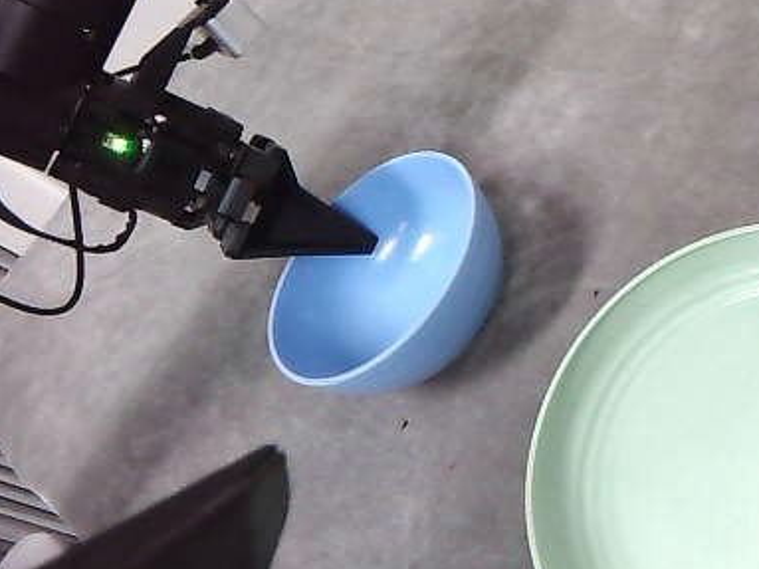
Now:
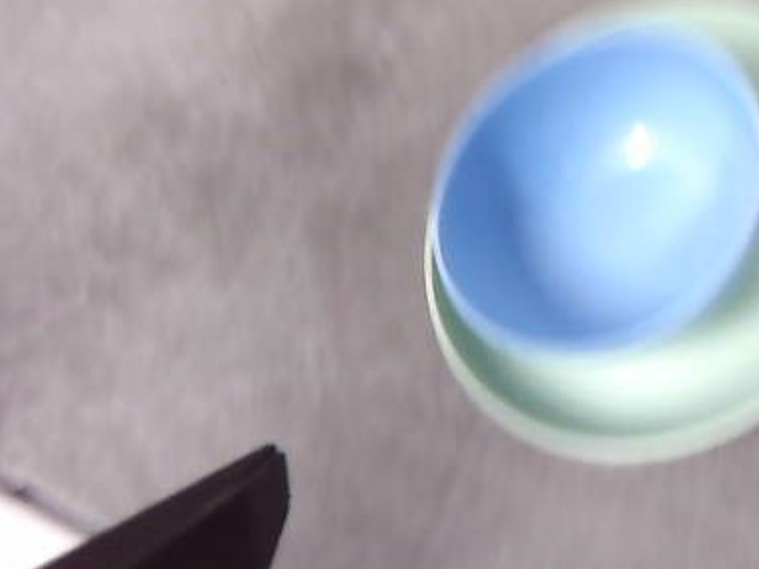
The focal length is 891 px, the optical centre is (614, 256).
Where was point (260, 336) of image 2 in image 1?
[364, 489]
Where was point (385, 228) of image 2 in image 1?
[498, 403]
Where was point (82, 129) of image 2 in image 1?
hidden
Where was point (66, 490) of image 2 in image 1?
out of view
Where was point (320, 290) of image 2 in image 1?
[427, 454]
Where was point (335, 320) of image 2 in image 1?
[436, 489]
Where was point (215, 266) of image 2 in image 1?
[337, 407]
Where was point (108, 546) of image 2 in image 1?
on the gripper
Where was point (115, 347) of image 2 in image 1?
hidden
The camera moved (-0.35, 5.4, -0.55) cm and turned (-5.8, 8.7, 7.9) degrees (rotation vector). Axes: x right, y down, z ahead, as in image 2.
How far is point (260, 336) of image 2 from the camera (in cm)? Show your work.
Match in image 1: (364, 489)
Lens distortion: small
Without the rotation = (364, 489) rotated by (5.8, -8.7, -7.9) degrees = (249, 447)
Shift in y = 447 − 336 = 111 px
Pixels from centre = 447 − 256 = 191 px
Depth = (focal length × move down − pixels from centre × move ahead) / shift = (891 × 5.4 − 191 × (-0.55)) / 111 = (4811.4 − (-105.05)) / 111 = 4916.45 / 111 = 44.3 cm
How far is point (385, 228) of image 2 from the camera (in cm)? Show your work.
Match in image 1: (498, 403)
Lens distortion: small
Without the rotation = (498, 403) rotated by (5.8, -8.7, -7.9) degrees = (375, 339)
Shift in y = 339 − 228 = 111 px
Pixels from centre = 339 − 256 = 83 px
Depth = (focal length × move down − pixels from centre × move ahead) / shift = (891 × 5.4 − 83 × (-0.55)) / 111 = (4811.4 − (-45.65)) / 111 = 4857.05 / 111 = 43.8 cm
